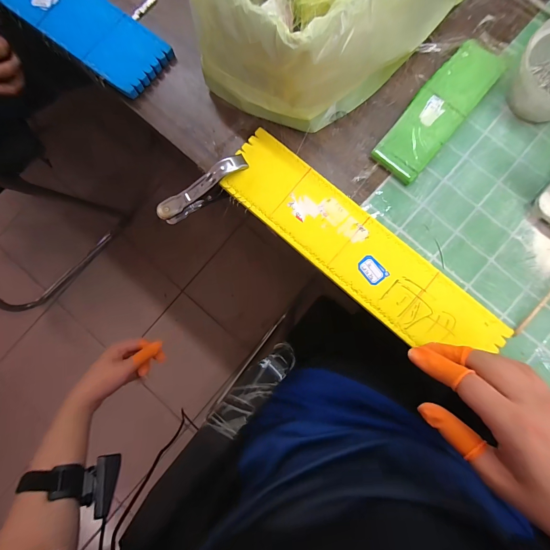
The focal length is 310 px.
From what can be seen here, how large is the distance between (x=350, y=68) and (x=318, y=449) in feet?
1.350

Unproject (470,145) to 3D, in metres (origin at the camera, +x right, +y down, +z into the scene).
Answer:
(0.224, -0.149, 0.357)

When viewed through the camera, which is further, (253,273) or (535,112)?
(253,273)

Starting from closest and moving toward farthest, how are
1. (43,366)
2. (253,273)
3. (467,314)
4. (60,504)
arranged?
(467,314)
(60,504)
(253,273)
(43,366)

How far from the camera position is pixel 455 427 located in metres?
0.255

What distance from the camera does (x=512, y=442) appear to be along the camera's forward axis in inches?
8.50

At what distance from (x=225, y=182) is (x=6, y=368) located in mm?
1205

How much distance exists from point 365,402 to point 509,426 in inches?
7.74

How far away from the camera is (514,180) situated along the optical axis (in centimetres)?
35.2

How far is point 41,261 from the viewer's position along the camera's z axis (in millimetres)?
1224

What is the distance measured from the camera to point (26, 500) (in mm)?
341

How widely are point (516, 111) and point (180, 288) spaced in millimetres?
933

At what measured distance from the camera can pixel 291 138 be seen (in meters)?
0.366

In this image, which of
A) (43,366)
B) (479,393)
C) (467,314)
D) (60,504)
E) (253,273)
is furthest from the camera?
(43,366)

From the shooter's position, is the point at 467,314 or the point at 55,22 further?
the point at 55,22

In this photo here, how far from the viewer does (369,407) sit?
1.294ft

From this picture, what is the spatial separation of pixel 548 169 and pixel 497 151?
5.9 cm

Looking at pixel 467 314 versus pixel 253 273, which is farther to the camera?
pixel 253 273

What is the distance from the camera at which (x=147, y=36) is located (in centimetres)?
37.0

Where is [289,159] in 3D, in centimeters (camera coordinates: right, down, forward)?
(1.6, -12.9, 34.8)

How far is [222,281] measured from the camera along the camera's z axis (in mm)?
1034

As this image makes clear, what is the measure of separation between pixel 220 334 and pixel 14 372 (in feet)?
2.484

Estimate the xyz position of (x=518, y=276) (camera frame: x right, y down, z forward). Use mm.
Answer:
(266, 2, 341)
